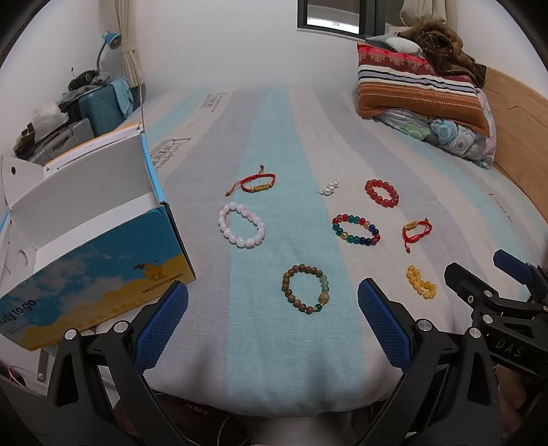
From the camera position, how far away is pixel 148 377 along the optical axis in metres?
0.152

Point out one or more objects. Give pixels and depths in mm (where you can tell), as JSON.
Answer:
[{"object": "open box", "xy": [92, 254], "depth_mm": 129}, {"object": "bed", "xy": [274, 360], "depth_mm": 175}, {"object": "brown bead bracelet", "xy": [306, 289]}]

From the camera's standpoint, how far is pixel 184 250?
20.1cm

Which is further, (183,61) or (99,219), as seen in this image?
(183,61)

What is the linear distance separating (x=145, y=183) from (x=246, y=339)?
0.321 meters

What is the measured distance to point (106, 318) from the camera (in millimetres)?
177

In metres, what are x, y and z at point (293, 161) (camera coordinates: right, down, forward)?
(0.047, -0.142, 0.449)

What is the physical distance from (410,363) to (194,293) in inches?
8.76

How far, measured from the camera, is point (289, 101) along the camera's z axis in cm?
88.1

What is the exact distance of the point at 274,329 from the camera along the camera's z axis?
19.8cm

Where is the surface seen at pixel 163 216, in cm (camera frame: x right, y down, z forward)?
(-9.1, -0.8, 16.0)

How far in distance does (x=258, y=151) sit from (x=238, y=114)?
388 millimetres

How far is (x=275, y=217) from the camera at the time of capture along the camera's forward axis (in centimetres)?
31.0

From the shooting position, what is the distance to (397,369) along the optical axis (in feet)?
0.510

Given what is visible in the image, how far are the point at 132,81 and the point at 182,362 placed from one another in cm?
136.7

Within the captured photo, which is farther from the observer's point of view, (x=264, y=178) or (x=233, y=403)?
(x=264, y=178)

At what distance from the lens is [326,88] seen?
105.8 centimetres

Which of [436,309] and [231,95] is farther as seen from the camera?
[231,95]
